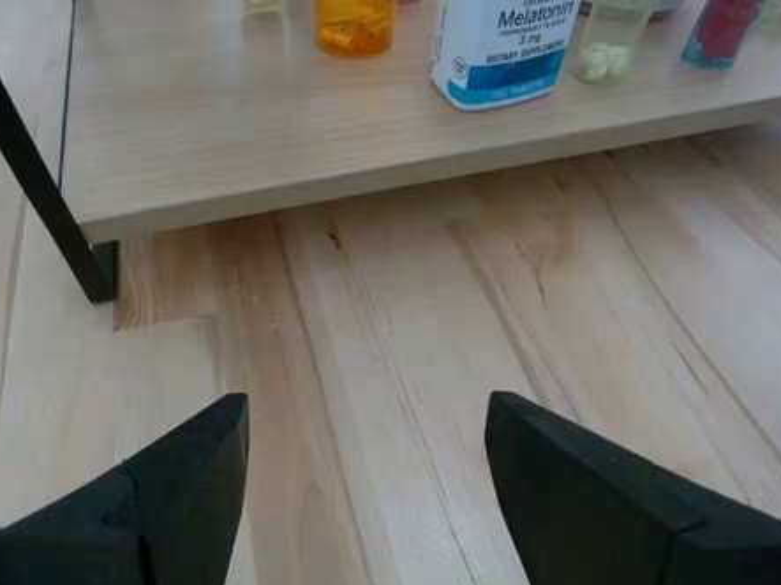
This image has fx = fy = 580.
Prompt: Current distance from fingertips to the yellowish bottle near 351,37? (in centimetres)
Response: 22.3

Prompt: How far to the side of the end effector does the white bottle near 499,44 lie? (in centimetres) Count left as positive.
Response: -5.6

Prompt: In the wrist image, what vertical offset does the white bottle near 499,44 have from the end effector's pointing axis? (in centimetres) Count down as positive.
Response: -7.7

